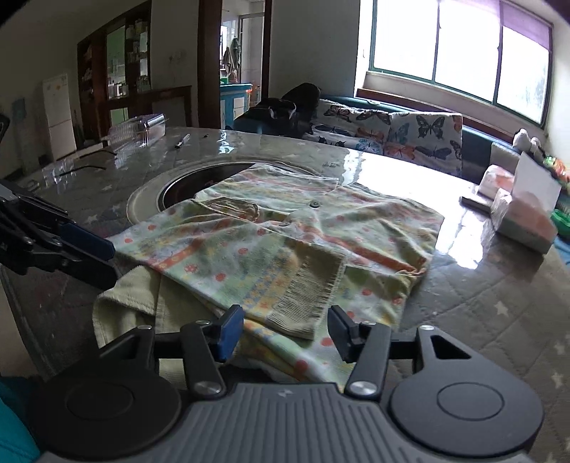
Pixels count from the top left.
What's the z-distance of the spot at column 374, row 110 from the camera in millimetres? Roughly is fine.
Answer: 1679 millimetres.
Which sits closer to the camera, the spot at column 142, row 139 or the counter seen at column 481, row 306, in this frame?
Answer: The counter seen at column 481, row 306.
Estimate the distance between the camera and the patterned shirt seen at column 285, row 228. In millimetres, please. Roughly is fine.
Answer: 291 millimetres.
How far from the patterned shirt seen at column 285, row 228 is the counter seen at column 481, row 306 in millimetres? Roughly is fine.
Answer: 231 millimetres.
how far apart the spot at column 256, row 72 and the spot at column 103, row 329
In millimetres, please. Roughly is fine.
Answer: 4725 millimetres.
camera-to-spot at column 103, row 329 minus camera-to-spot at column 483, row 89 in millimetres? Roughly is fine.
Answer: -1611 millimetres.
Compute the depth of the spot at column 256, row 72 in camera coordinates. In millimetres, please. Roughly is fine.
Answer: 3759 millimetres.
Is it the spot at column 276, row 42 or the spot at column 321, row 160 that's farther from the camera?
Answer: The spot at column 276, row 42.
